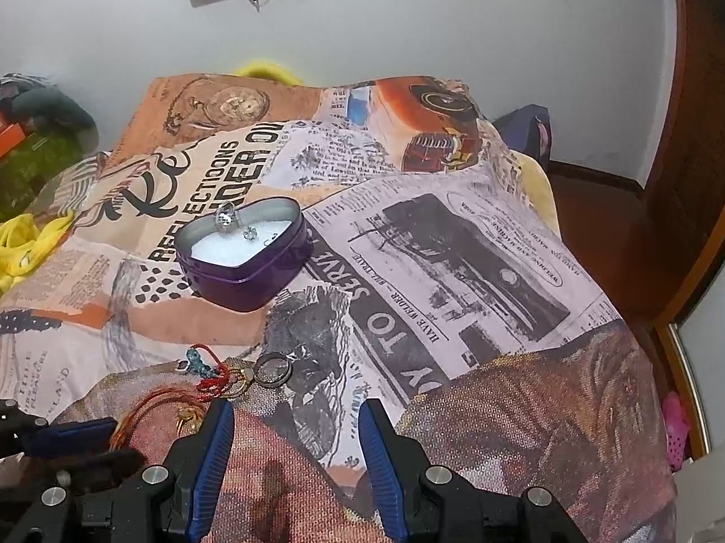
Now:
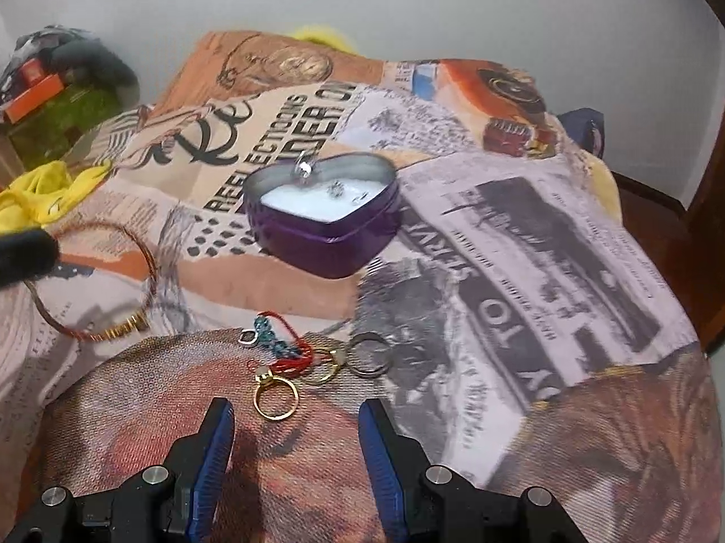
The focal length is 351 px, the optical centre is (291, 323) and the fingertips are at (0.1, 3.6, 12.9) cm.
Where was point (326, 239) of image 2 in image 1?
[236, 280]
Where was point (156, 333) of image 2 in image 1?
[115, 371]
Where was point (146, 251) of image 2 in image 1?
[101, 302]
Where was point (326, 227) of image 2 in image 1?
[235, 270]
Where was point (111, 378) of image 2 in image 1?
[85, 410]
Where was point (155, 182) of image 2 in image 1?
[106, 238]
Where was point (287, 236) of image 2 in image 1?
[208, 280]
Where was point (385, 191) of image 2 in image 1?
[287, 230]
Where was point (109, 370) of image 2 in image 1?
[83, 404]
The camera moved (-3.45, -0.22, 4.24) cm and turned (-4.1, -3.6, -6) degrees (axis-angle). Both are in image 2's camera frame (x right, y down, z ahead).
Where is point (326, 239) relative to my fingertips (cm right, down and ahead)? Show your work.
In image 1: (236, 280)
Lens distortion: small
Without the rotation = (236, 280) rotated by (4.1, 3.6, 6) degrees = (264, 250)
Shift in x = 264 - 326 = -62 px
Pixels from centre = 264 - 291 = -27 px
Depth = (focal length * move right - pixels from centre * move ahead) / shift = (351 * (-3.45) - (-27) * 4.24) / (-62) = (-1210.95 - (-114.48)) / (-62) = -1096.47 / (-62) = 17.7 cm
Right of the camera ≈ 1.8 cm
Down from the camera ≈ -4.4 cm
Offset = (right, down, depth) - fingertips = (1.8, -4.4, 17.7) - (0.1, 3.6, 12.9) = (1.7, -8.0, 4.8) cm
Would closing now pinch that exact spot? no
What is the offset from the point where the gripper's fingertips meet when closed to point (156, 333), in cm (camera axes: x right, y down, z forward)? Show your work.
In image 1: (115, 371)
Lens distortion: too large to triangulate
Depth ≈ 17.1 cm
Right of the camera ≈ -6.9 cm
Down from the camera ≈ 0.5 cm
Offset = (right, down, depth) - fingertips = (-6.9, 0.5, 17.1) - (0.1, 3.6, 12.9) = (-7.0, -3.1, 4.2) cm
Would closing now pinch that exact spot? no
